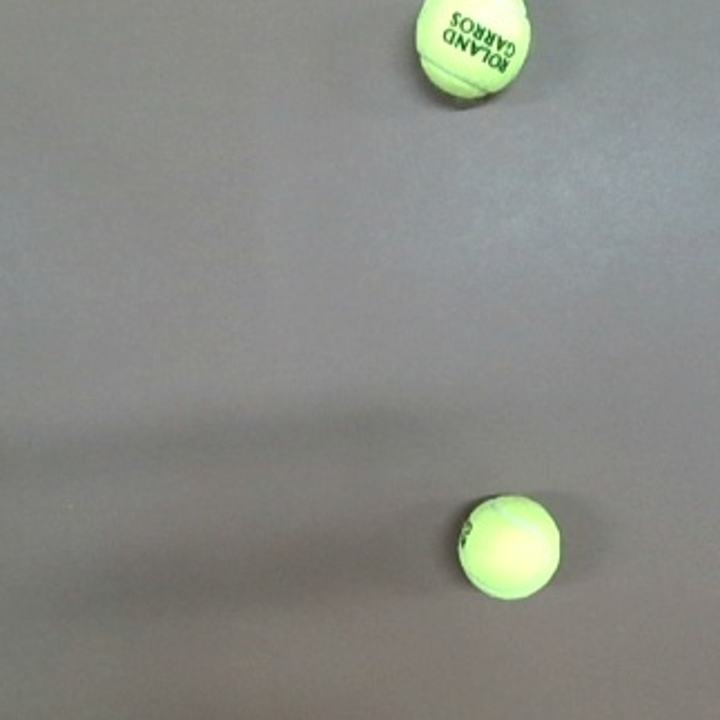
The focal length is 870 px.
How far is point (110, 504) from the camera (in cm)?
61.2
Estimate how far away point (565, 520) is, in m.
0.603
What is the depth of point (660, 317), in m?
0.575
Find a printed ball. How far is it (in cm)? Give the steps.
Pixel: (473, 34)
Edges: (415, 36), (531, 36)
Size in the image = 531 - 415 = 116 px
True size: about 6.9 cm
Depth = focal length * true size / size in the image = 870 * 6.9 / 116 = 51.8 cm
